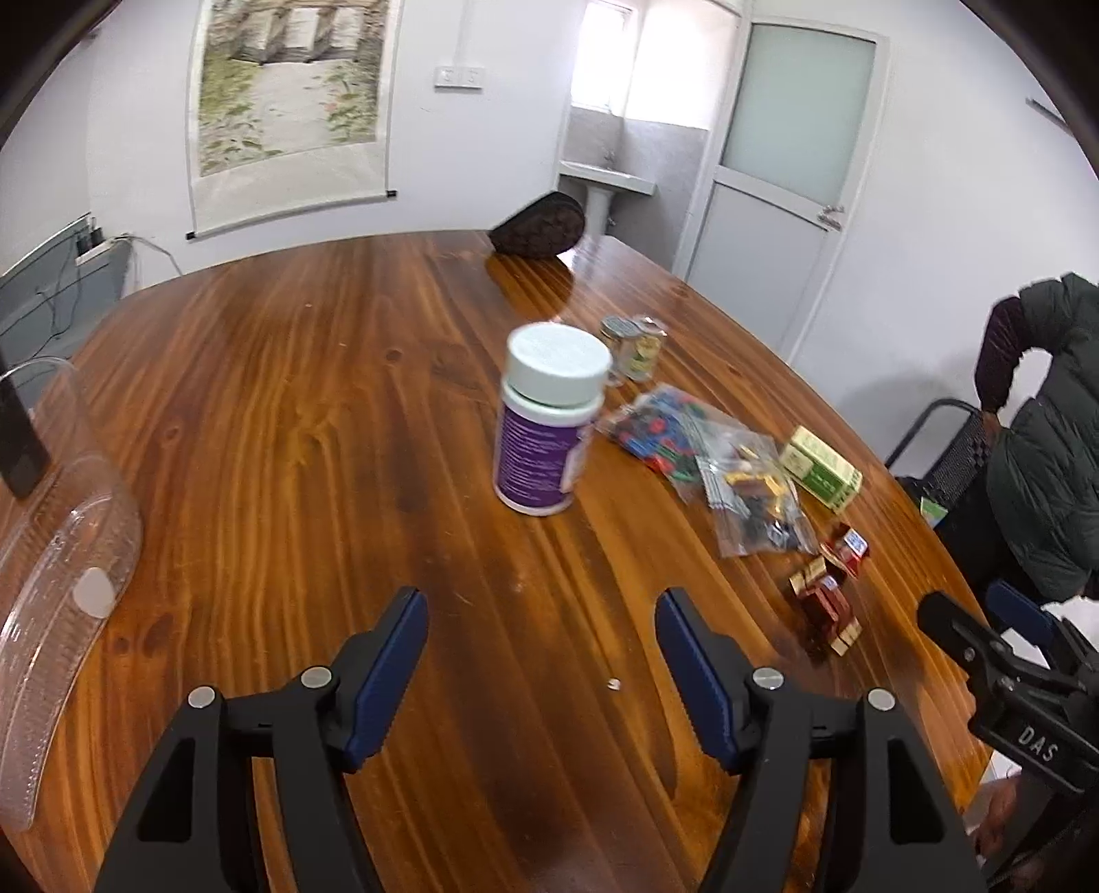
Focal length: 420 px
Q1. I'd like the real length of the bottle, please.
A1. 10.4 centimetres

Q2. how wide would u say the bottle is
A2. 4.4 centimetres

Q3. Out of the bottle and the bench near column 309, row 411, which is closer in?
A3. the bottle

